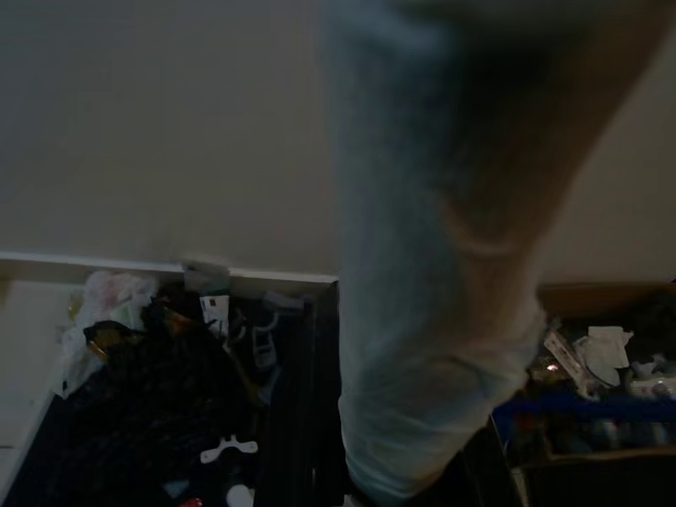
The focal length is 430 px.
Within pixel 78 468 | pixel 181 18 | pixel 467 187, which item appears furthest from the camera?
pixel 78 468

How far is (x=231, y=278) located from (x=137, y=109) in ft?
1.17

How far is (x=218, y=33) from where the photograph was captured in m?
0.39

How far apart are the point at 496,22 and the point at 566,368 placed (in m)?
0.69

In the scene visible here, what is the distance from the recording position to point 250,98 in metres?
0.44

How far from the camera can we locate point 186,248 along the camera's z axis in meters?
0.70

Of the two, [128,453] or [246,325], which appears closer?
[128,453]

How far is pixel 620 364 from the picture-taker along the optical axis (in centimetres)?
68.2

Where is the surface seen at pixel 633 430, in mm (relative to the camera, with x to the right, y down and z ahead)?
(430, 267, 636)

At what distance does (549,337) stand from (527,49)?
0.69 m

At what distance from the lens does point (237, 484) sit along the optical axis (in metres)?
0.62

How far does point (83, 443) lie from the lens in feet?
2.01

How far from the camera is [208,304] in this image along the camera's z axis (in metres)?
0.73

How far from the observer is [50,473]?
61.5cm

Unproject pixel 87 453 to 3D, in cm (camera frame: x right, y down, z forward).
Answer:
(-36.4, 28.7, 60.1)

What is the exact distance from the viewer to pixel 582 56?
106 millimetres

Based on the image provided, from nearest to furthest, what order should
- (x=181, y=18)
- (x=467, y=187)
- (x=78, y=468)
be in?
1. (x=467, y=187)
2. (x=181, y=18)
3. (x=78, y=468)

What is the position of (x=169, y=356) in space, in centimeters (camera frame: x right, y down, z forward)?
(-25.4, 15.3, 62.2)

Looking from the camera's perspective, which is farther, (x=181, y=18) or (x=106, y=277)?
(x=106, y=277)

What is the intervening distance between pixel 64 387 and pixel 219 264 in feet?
1.01

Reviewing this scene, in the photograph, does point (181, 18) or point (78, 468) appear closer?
point (181, 18)

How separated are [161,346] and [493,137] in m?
0.62

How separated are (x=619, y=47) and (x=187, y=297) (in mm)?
729
